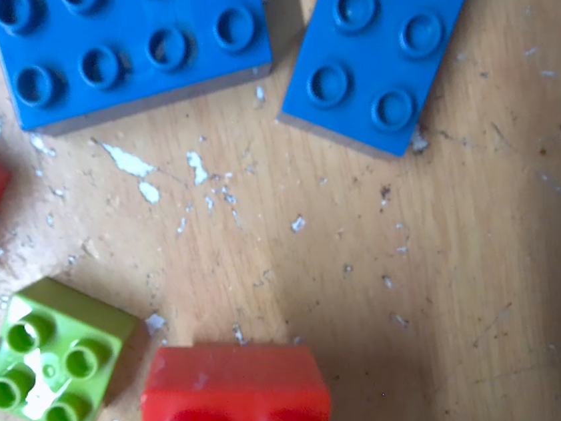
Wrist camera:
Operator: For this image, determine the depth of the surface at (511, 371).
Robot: 14.3 cm.
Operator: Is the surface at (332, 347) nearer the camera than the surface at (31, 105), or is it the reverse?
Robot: The surface at (31, 105).
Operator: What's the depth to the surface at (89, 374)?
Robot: 10.7 cm.
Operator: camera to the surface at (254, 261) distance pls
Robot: 13.3 cm.
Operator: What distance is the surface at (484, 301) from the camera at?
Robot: 14.1 cm.
